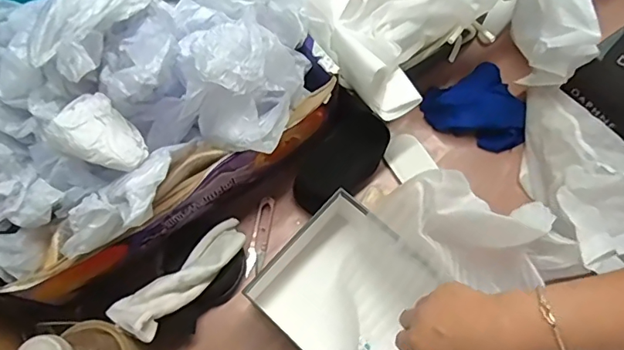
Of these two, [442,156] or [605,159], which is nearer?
[605,159]

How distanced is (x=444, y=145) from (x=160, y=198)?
0.388 meters

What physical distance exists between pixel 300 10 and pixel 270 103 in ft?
0.338

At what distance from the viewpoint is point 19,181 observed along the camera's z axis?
0.445 metres

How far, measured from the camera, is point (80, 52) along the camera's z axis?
0.415 metres

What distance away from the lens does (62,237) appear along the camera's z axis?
474 mm

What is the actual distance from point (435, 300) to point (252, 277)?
0.804 ft

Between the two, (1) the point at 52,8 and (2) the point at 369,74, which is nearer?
(1) the point at 52,8

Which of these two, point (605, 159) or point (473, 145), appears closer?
point (605, 159)

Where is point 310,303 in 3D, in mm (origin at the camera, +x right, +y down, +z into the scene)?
(-2, 150, 578)

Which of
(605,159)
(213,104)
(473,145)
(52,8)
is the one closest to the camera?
(52,8)

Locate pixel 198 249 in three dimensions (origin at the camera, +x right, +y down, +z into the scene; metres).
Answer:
(-0.131, 0.086, 0.571)

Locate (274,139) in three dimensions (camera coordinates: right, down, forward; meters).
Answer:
(-0.038, -0.035, 0.498)

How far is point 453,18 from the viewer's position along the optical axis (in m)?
0.593

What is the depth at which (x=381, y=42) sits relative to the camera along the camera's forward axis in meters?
0.531

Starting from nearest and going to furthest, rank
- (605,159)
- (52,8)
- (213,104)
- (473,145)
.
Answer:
(52,8) < (213,104) < (605,159) < (473,145)

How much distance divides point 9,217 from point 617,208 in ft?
1.958

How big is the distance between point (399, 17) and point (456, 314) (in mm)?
326

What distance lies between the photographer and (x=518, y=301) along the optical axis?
401 millimetres

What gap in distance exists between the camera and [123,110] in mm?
460

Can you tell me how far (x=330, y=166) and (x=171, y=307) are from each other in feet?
0.838

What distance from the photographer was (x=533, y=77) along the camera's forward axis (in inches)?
25.49

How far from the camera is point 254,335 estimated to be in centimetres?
57.5
